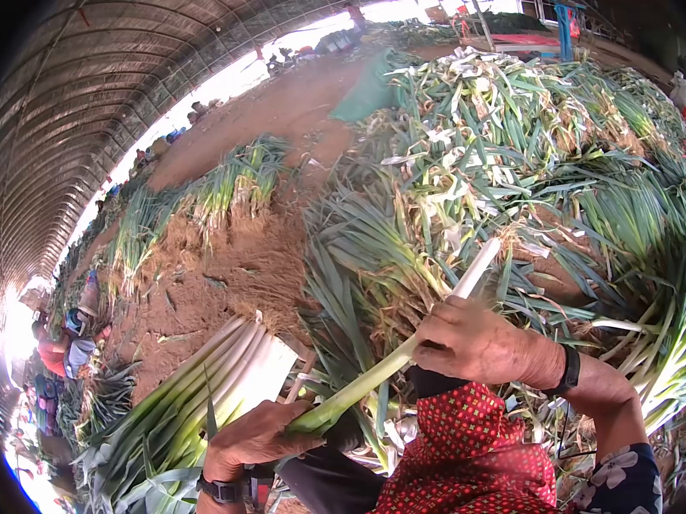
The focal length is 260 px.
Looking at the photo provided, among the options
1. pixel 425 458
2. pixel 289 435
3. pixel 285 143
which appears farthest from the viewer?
pixel 285 143

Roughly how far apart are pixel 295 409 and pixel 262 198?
5.547ft

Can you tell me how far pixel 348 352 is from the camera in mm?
929

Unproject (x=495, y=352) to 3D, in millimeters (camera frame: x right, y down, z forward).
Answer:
(151, 96, 218)

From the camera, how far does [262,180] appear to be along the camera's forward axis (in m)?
1.87

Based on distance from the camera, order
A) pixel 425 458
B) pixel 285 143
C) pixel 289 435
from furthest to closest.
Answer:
pixel 285 143 → pixel 425 458 → pixel 289 435

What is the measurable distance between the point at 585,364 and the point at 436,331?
0.21m

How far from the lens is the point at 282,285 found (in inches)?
52.70

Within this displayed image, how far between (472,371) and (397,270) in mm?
730

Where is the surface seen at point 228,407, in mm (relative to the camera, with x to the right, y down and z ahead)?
(-302, 382, 551)

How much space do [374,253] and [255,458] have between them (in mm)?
887

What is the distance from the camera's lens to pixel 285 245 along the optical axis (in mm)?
1518

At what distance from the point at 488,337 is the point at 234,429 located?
0.29m

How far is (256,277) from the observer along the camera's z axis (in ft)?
4.72

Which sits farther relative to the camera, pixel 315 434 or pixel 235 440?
pixel 315 434

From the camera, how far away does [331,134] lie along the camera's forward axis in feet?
7.44

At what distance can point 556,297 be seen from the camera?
2.767 feet

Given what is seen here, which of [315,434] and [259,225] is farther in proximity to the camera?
[259,225]

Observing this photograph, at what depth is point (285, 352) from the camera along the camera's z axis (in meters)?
0.77

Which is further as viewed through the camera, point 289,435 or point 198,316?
point 198,316

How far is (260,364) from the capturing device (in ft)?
2.17

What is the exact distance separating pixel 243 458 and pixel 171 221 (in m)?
2.41

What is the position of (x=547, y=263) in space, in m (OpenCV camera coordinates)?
(0.860, 0.022, 0.867)
